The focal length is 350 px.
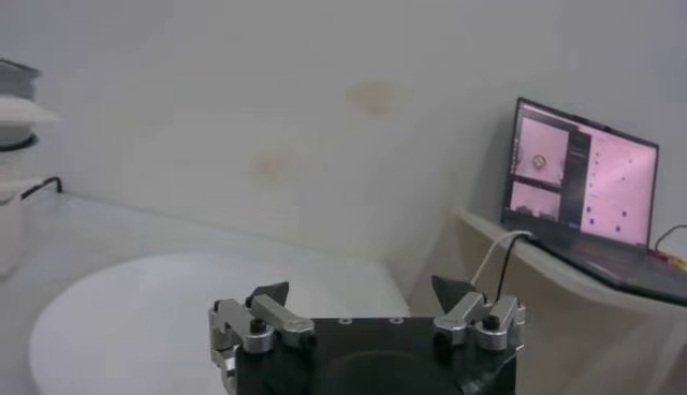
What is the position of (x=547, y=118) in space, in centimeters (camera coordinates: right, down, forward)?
(40.5, -17.1, 70.4)

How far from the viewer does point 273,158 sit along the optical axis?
0.683m

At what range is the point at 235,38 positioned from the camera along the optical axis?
0.634 meters

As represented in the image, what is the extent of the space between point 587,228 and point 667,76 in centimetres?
40.6

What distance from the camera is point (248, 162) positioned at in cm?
67.7

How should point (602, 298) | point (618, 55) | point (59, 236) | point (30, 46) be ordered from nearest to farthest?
point (602, 298) < point (59, 236) < point (30, 46) < point (618, 55)

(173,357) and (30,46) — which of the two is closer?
(173,357)

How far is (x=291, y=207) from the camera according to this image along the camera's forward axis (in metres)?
0.708

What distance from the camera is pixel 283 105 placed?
26.25 inches

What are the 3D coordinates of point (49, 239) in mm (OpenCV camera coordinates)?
(-404, 49, 477)

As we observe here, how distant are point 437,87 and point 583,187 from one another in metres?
0.354

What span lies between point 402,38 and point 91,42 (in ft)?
1.808

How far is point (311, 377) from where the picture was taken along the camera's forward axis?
5.01 inches

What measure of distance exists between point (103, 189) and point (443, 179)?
66.1 cm

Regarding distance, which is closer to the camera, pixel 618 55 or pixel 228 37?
pixel 228 37

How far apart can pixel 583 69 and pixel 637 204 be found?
0.304 m

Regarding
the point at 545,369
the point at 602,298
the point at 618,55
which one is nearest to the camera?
the point at 602,298

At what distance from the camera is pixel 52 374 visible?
10.12 inches

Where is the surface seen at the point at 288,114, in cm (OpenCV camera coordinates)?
(-11.0, -17.0, 67.1)

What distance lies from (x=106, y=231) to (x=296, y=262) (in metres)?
0.303

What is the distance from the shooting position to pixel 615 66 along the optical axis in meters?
0.747

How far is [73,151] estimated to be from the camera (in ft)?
2.066

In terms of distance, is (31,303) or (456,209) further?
(456,209)
